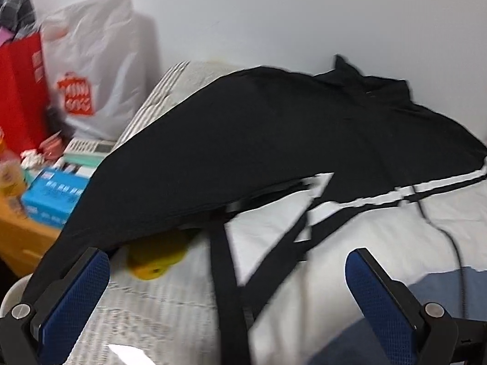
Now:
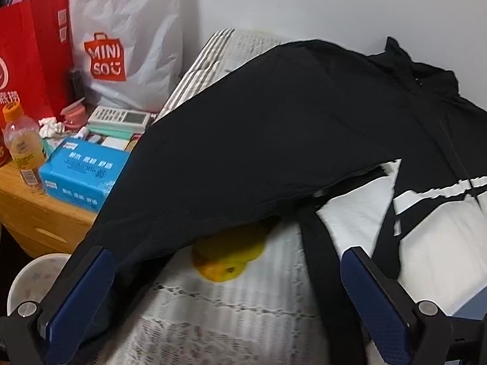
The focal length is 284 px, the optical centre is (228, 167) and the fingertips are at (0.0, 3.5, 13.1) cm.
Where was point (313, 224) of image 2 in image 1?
[220, 234]
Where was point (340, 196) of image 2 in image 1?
[251, 210]
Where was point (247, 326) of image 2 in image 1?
[166, 314]
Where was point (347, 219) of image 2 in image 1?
[250, 229]
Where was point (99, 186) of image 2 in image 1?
[71, 210]
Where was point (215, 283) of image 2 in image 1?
[143, 281]
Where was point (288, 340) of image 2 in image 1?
[199, 327]
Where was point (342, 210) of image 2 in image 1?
[248, 221]
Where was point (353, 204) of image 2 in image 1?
[261, 216]
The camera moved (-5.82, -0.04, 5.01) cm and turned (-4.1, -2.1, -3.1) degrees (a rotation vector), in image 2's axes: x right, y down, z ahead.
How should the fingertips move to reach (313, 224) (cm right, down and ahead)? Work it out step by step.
In image 1: (220, 234)
Lens distortion: small
Corrected for the turn = (220, 234) rotated by (4.1, 2.1, 3.1) degrees = (227, 213)
Shift in x = 227 - 313 = -86 px
Pixels from centre = 227 - 228 = -1 px
Depth = (focal length * move right - pixels from centre * move ahead) / shift = (284 * (-5.82) - (-1) * 5.01) / (-86) = (-1652.88 - (-5.01)) / (-86) = -1647.87 / (-86) = 19.2 cm
Right of the camera ~ 6.0 cm
Down from the camera ~ 4.0 cm
From the fingertips = (right, down, depth) - fingertips = (6.0, 4.0, 19.2) - (0.0, 3.5, 13.1) = (6.0, 0.5, 6.1) cm
Would the fingertips close on that exact spot? no
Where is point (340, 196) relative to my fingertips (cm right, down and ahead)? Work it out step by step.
In image 1: (251, 210)
Lens distortion: too large to triangulate
Estimated depth ~ 20.9 cm
Right of the camera ~ 8.8 cm
Down from the camera ~ 2.3 cm
From the fingertips = (right, down, depth) - fingertips = (8.8, 2.3, 20.9) - (0.0, 3.5, 13.1) = (8.8, -1.2, 7.8) cm
Would the fingertips close on that exact spot? no
